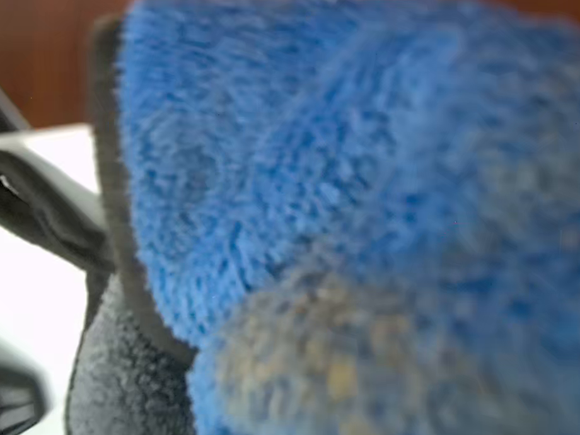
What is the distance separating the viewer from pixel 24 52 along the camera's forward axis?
226mm

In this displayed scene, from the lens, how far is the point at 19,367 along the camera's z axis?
0.162m

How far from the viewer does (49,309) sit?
0.159 m

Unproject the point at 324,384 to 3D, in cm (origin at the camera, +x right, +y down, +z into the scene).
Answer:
(0.4, 1.6, 4.6)

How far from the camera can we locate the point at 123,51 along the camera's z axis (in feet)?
0.192

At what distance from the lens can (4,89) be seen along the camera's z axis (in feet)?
0.839

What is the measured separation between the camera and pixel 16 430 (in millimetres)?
160

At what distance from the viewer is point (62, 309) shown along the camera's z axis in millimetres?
159

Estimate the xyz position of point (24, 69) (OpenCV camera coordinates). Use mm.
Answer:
(-147, -78, 232)

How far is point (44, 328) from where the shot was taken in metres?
0.160

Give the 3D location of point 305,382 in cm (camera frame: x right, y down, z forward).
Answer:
(0.2, 1.6, 4.7)

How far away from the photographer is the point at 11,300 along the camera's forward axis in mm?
158
